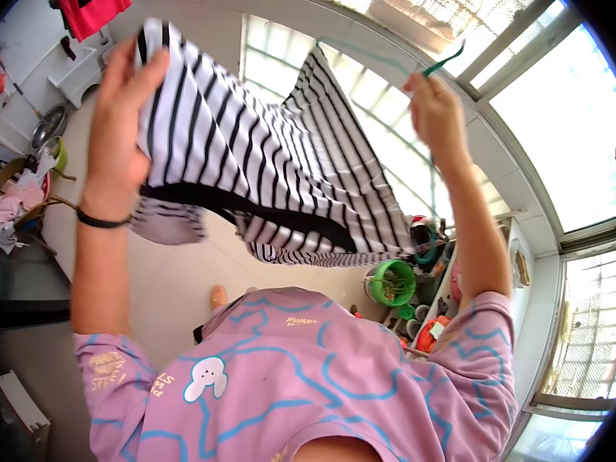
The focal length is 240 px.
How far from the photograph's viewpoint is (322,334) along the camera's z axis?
0.895 feet

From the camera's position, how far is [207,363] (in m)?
0.218

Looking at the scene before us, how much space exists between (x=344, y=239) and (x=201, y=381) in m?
0.261

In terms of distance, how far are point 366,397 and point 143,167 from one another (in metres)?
0.291

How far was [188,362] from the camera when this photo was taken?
218 mm

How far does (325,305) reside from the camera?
36.8 cm

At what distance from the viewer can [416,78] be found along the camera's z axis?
224 millimetres

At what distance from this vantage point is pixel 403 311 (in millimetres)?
1210

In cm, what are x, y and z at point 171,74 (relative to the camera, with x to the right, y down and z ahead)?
(-10.6, -12.8, 13.5)

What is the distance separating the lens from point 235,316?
0.337m

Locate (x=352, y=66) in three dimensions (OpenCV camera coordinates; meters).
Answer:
(0.208, -0.710, 0.826)

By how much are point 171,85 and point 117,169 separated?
81 mm

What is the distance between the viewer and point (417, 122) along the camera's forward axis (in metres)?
0.239

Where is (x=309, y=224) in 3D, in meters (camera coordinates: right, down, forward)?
(0.002, -0.009, 0.333)

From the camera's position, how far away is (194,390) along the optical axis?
0.183m

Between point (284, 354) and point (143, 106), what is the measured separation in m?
0.268
